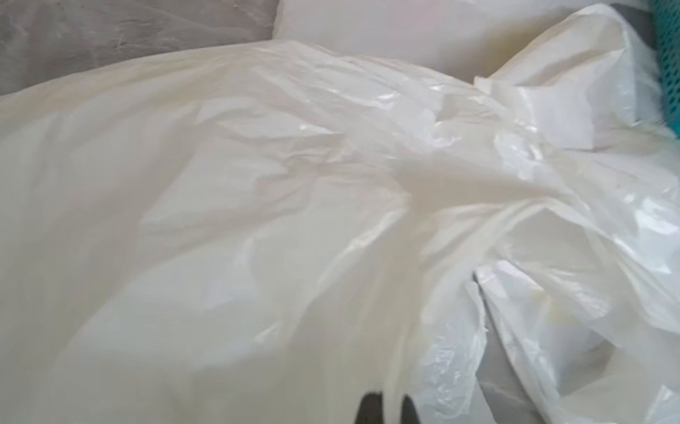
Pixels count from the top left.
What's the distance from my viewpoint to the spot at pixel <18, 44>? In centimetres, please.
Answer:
The depth is 40.4 cm.
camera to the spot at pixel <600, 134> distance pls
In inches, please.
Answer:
It's 14.1 in away.
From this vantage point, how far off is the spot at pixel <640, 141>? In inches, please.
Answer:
14.7 in from the camera.
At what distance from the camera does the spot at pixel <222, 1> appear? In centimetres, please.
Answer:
Maybe 44.4 cm.
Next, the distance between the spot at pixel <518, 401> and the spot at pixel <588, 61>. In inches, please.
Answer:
It comes to 9.4 in.
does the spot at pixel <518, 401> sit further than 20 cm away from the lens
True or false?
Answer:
True.
